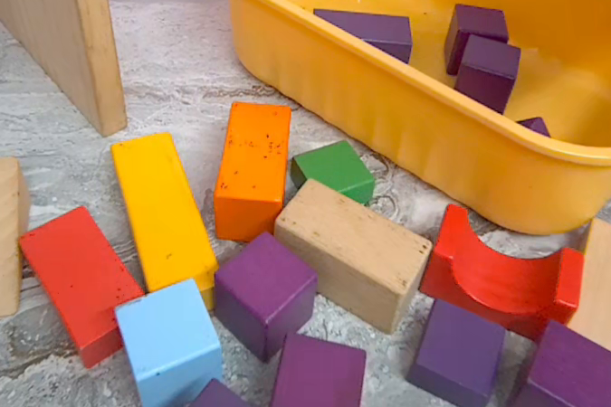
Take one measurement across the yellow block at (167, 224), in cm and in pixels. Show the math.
Real span ≈ 3.0 cm
Edges: (133, 234), (201, 216)
Apparent span = √((201 - 133)² + (234 - 216)²) = 70 px
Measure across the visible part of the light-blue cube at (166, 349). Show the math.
Real span ≈ 3.0 cm
Edges: (130, 362), (216, 332)
Apparent span = √((216 - 130)² + (362 - 332)²) = 91 px
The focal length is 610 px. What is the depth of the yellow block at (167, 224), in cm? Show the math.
Depth = focal length × real span / apparent span = 610 × 3.0 / 70 = 26.1 cm
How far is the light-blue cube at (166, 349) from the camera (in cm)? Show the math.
Depth = focal length × real span / apparent span = 610 × 3.0 / 91 = 20.1 cm
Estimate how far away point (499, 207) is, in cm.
27.6
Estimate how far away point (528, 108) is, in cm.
35.1
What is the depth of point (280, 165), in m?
0.273
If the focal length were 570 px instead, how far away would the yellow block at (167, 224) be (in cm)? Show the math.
Depth = focal length × real span / apparent span = 570 × 3.0 / 70 = 24.4 cm
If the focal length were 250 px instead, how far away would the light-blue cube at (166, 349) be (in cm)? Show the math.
Depth = focal length × real span / apparent span = 250 × 3.0 / 91 = 8.2 cm
